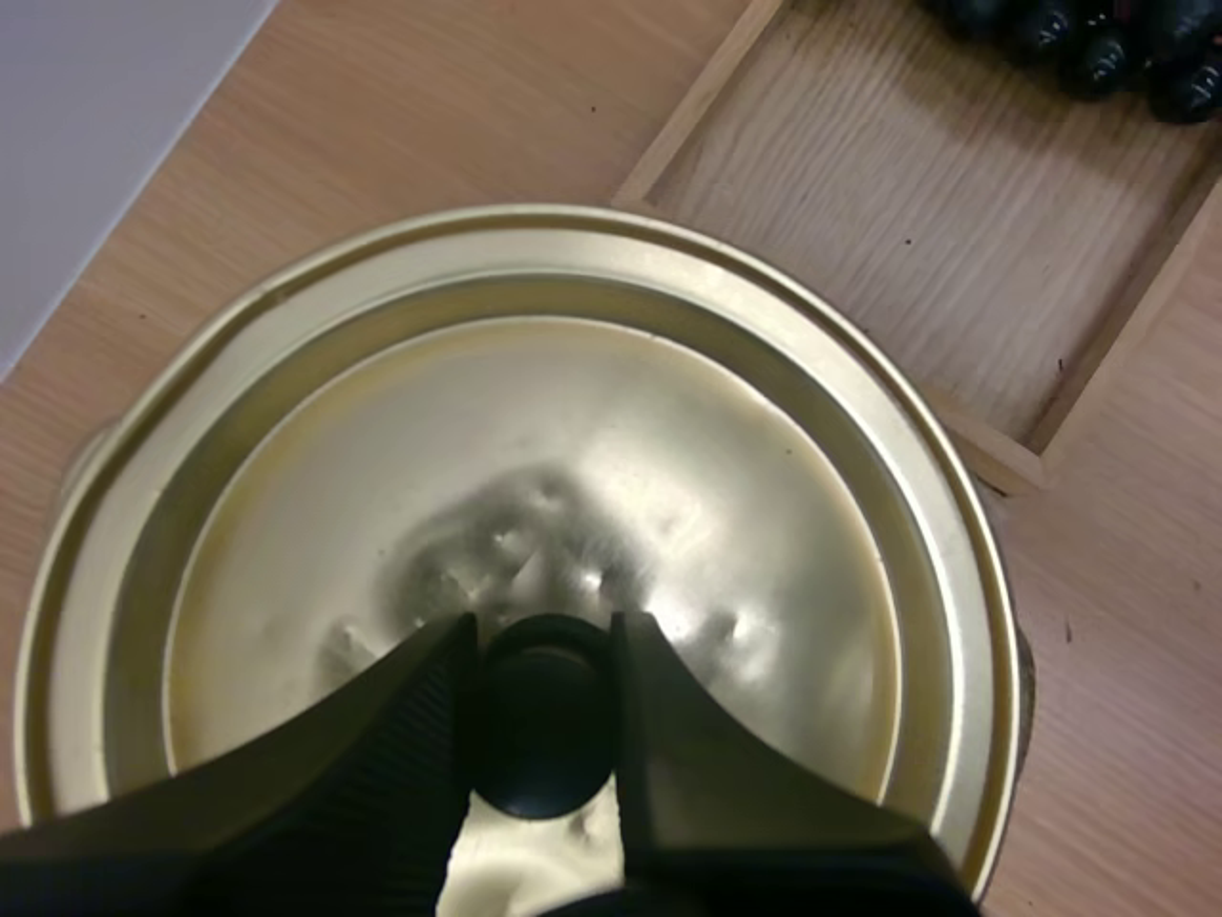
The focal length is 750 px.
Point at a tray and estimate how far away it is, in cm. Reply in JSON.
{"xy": [1003, 228], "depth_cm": 24.4}
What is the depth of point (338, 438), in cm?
14.0
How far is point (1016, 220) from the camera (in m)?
0.244
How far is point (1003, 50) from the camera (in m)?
0.224
